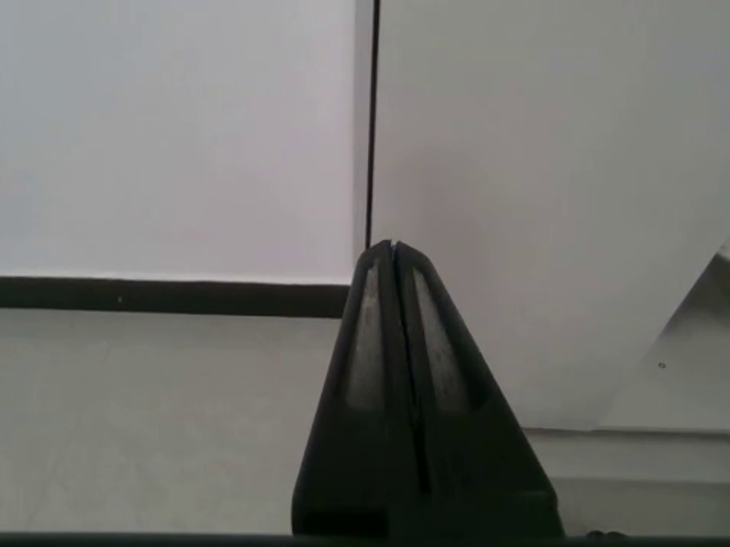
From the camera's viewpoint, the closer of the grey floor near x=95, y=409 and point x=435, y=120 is point x=435, y=120.
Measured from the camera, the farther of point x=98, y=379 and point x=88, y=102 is point x=98, y=379.
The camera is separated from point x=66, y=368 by 31.1 inches.
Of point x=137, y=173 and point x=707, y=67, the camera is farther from point x=137, y=173.
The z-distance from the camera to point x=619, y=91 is 11.9 inches.
